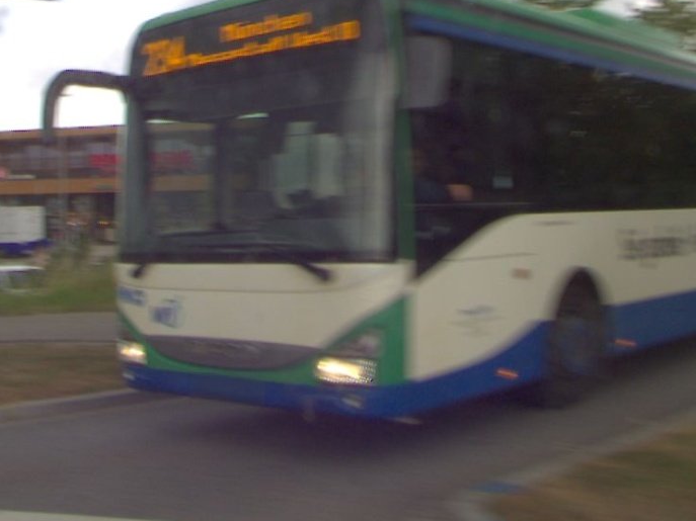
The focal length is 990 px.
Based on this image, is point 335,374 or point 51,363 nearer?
point 335,374

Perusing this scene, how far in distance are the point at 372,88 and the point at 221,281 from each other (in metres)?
1.63

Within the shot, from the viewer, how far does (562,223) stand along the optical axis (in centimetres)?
767

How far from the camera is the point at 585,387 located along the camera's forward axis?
317 inches

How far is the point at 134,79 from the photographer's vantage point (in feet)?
24.3

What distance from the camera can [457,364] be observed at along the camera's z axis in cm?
647

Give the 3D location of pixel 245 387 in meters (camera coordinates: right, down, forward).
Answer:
(-0.68, 0.80, 6.52)

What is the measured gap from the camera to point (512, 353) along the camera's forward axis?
278 inches

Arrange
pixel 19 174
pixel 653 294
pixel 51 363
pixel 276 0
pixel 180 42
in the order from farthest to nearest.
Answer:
pixel 19 174, pixel 51 363, pixel 653 294, pixel 180 42, pixel 276 0

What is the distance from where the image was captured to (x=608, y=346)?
28.0 feet

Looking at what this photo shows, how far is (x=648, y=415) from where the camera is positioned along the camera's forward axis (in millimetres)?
7645

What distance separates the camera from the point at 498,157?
707cm

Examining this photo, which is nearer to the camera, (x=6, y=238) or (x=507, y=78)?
(x=507, y=78)

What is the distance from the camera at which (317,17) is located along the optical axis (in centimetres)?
637

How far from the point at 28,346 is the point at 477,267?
21.5 feet

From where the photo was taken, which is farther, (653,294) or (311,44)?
(653,294)

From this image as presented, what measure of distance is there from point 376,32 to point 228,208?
274cm

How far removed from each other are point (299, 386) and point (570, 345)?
2.57 meters

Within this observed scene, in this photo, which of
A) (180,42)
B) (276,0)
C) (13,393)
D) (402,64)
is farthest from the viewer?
(13,393)

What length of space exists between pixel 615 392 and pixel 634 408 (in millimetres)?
811

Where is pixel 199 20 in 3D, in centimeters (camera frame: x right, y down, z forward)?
(-108, -167, 705)

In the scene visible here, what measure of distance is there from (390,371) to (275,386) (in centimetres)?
82

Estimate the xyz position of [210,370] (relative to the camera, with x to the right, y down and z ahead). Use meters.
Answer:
(-0.95, 0.72, 6.75)
